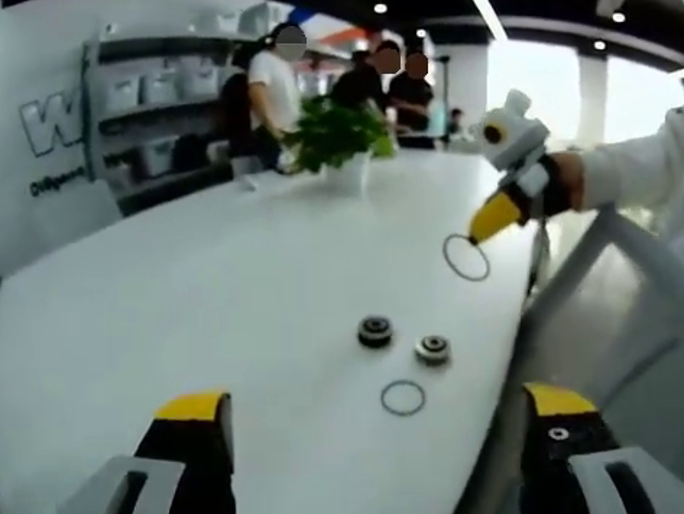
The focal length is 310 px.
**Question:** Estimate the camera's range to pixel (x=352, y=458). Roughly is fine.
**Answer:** 224 mm

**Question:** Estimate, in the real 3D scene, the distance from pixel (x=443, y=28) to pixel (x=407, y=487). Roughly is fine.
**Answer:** 6227 mm

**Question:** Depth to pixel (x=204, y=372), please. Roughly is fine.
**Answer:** 316 mm

